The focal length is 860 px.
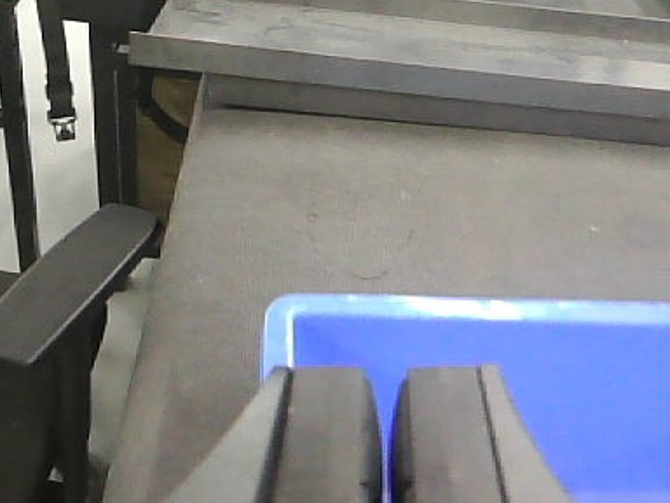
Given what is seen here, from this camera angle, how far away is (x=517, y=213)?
2.922 feet

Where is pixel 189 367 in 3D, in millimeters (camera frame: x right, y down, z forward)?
(-114, 90, 696)

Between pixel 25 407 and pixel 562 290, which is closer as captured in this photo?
pixel 562 290

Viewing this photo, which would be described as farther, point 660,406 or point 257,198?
point 257,198

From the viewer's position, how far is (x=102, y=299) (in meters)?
0.94

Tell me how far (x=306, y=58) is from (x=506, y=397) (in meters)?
0.91

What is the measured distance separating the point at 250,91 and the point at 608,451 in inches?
23.76

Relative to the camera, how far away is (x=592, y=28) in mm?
1159

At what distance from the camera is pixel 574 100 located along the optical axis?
98.0 centimetres

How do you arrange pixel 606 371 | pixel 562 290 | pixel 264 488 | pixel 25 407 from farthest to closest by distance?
pixel 25 407
pixel 562 290
pixel 606 371
pixel 264 488

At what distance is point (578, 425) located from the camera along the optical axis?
0.54 metres

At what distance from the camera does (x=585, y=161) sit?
0.98 metres

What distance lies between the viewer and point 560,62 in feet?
3.61

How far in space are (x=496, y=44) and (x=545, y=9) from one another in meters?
0.10

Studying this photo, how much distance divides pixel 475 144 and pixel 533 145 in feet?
0.23

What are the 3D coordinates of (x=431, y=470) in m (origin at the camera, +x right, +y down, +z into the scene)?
(0.010, 0.021, 0.087)

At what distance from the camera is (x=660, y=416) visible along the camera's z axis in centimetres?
54.6

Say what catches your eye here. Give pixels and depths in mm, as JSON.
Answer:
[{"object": "raised dark rail", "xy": [533, 53], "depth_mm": 1111}, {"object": "black chair armrest", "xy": [63, 289], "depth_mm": 953}]
